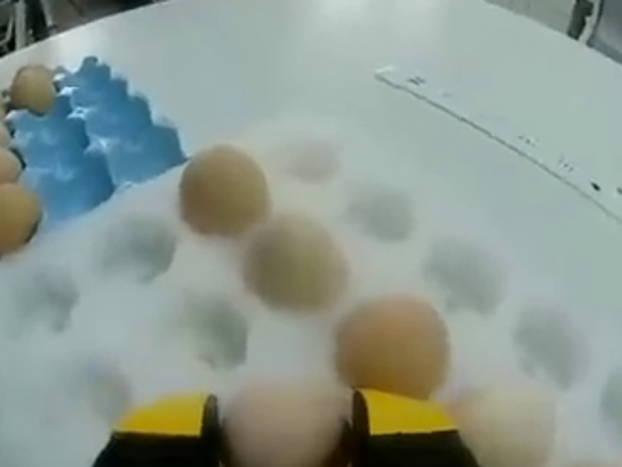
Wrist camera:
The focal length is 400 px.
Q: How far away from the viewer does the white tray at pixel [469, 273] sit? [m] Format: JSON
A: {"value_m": 0.171}
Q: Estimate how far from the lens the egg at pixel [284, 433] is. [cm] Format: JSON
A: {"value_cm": 9.3}
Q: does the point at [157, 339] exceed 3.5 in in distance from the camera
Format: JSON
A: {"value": true}
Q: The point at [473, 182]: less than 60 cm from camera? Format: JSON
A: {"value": true}
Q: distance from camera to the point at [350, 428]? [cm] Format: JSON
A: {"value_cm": 10.4}
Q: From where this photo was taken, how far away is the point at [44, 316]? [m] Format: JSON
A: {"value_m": 0.138}
